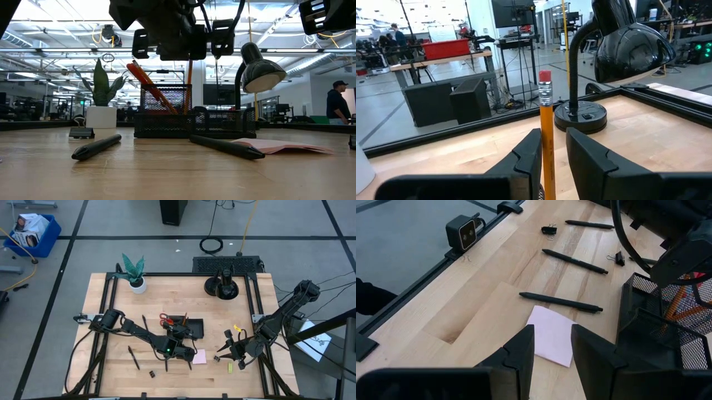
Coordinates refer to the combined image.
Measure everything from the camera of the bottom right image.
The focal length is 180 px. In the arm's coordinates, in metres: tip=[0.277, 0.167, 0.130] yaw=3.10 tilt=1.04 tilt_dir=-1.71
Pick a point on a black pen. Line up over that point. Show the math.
Black pen: at (561, 302)
Going straight down, the gripper lands at: (525, 386)
Error right in the image ≈ 0.057 m
Error up in the image ≈ 0.131 m
Image right, in the arm's axes = (cos(yaw), sin(yaw)) = (cos(3.10), sin(3.10)) = (-0.999, 0.042)
Image up, in the arm's axes = (-sin(yaw), cos(yaw)) = (-0.042, -0.999)
Move = error right * image right + error up * image up = 0.057 * (-0.999, 0.042) + 0.131 * (-0.042, -0.999) = (-0.062, -0.128) m
Target = tip + move = (0.277, 0.167) + (-0.062, -0.128) = (0.215, 0.039) m
Length of the move = sqrt((-0.062)^2 + (-0.128)^2) = 0.142 m
Already lined up (within 0.02 m)? 0.142 >= 0.02, so no
